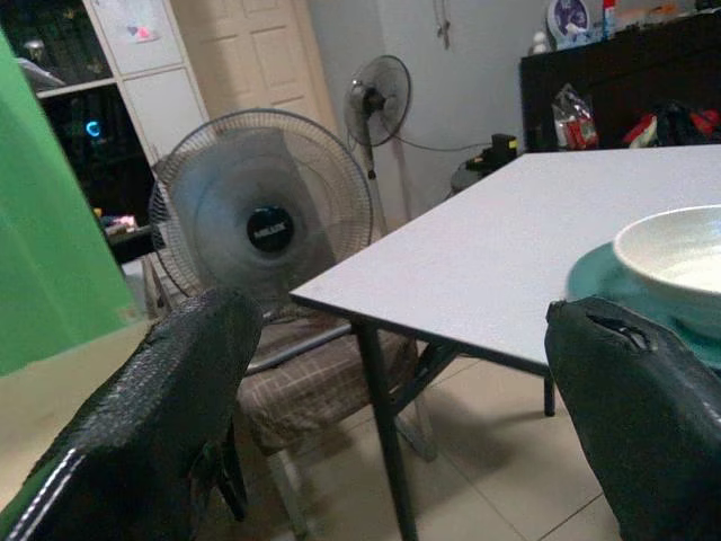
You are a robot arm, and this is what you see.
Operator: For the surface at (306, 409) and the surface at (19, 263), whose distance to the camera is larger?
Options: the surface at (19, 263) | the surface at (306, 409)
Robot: the surface at (306, 409)
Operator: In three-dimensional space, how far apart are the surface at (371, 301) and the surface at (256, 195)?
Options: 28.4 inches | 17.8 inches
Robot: 17.8 inches
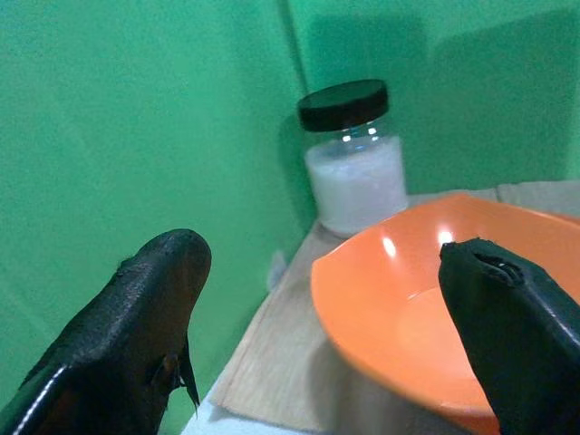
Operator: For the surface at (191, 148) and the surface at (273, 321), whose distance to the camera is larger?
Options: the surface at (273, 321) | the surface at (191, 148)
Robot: the surface at (273, 321)
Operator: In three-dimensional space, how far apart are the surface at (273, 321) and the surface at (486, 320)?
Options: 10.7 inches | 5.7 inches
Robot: 10.7 inches
